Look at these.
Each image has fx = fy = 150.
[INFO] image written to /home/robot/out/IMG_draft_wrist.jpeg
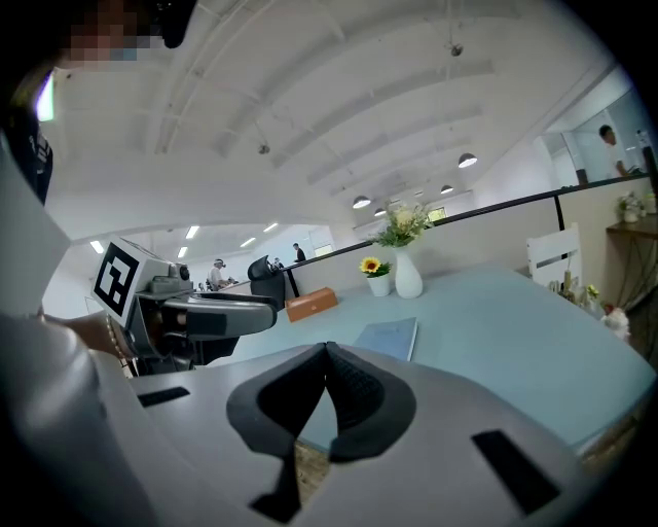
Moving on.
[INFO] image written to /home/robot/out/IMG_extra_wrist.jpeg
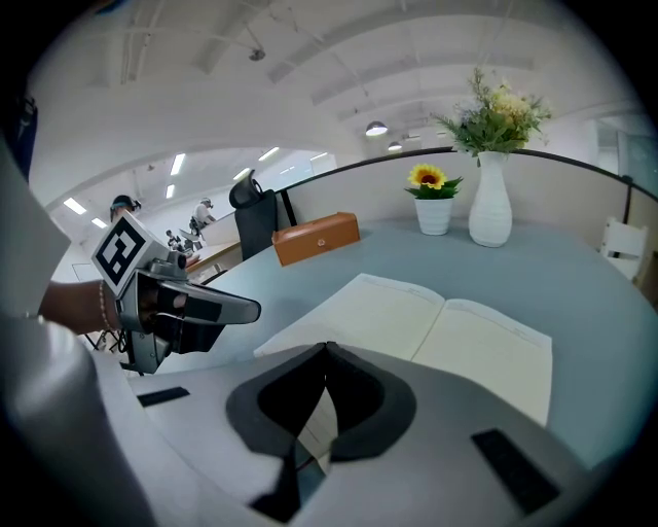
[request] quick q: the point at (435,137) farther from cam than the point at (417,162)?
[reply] yes
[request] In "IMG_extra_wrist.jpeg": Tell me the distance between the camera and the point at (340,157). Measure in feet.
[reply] 13.7ft
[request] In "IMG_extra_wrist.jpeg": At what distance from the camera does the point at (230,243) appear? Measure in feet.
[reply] 4.0ft
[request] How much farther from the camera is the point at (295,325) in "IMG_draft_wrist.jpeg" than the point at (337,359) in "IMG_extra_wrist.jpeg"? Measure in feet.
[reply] 1.8ft
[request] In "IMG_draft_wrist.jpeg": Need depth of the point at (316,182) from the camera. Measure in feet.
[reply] 14.3ft
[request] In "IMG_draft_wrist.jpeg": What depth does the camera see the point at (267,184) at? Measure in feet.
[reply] 10.7ft
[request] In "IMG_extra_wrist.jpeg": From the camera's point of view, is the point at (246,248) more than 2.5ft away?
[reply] yes
